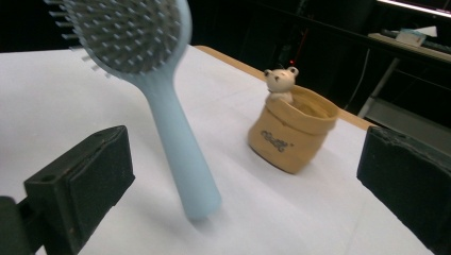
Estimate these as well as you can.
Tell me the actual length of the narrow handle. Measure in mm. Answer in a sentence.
My estimate is 103 millimetres.
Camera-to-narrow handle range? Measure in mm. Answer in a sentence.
I'd say 171 millimetres.
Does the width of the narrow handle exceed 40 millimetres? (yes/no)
No
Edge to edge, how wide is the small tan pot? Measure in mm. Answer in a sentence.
I'd put it at 72 millimetres.
